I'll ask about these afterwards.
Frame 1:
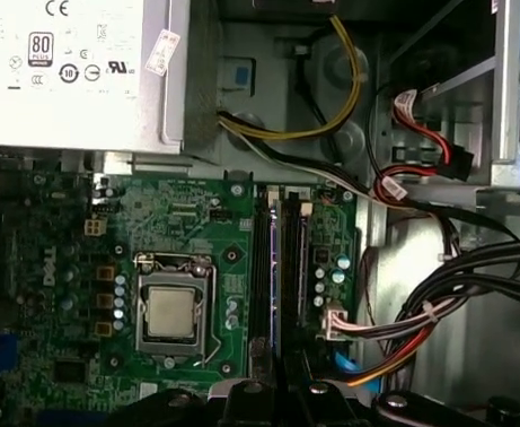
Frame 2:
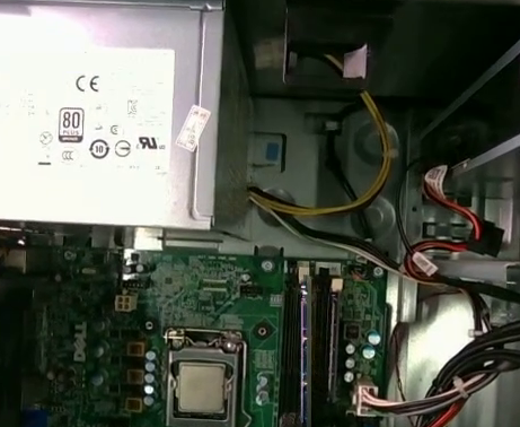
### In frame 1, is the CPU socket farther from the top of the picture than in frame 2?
no

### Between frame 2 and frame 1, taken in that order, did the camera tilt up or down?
down

